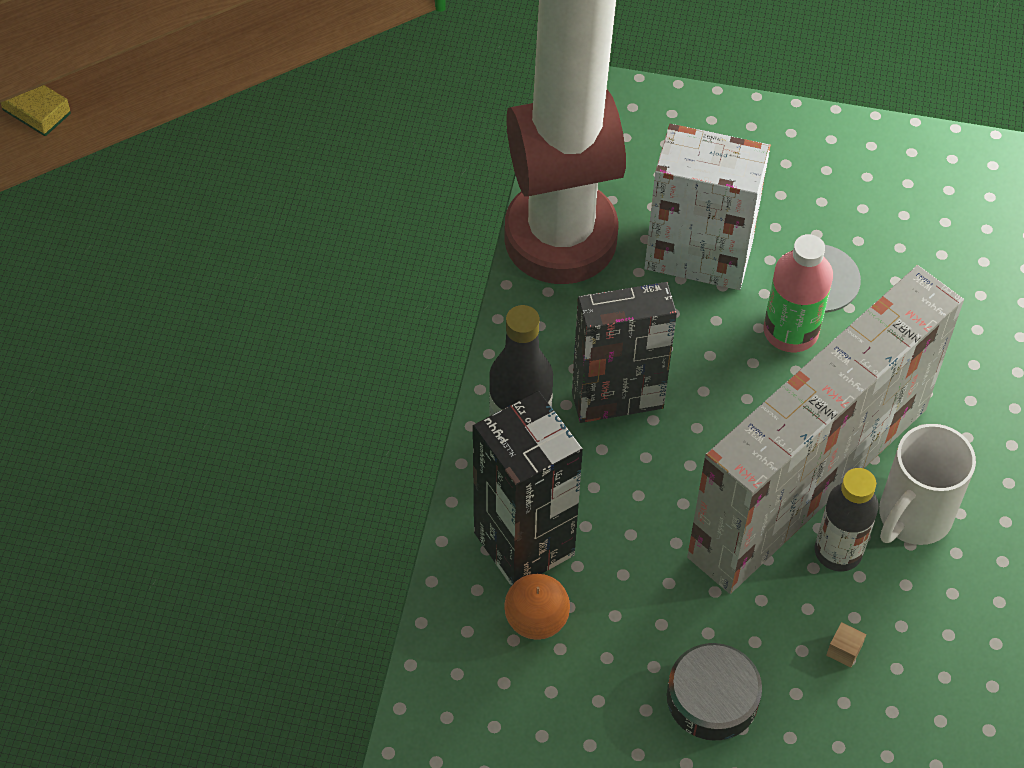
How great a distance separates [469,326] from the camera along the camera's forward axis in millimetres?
2957

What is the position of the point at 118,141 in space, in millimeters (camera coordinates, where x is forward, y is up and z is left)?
(3138, 378, 613)

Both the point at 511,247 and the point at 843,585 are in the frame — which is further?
the point at 511,247

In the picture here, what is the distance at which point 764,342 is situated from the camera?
2.08 meters

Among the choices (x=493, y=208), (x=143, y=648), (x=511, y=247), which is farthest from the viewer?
(x=493, y=208)

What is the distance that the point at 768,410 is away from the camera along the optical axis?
180.2 centimetres

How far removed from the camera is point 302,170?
3.11 metres

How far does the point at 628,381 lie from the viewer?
1975 mm

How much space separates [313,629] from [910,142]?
103.3cm

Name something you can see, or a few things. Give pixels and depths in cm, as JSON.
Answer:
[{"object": "block", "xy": [846, 644], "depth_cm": 186.5}, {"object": "bottle", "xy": [847, 521], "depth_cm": 185.7}]

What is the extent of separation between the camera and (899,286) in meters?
1.88

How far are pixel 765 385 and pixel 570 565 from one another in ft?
0.95

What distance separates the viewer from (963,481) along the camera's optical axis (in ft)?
6.13

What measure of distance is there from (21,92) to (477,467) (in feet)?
4.59

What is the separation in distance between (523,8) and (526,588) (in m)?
1.65

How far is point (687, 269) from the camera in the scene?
2107 millimetres

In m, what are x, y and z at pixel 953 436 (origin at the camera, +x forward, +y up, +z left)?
(1.903, -0.050, -0.417)

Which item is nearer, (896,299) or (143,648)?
(896,299)
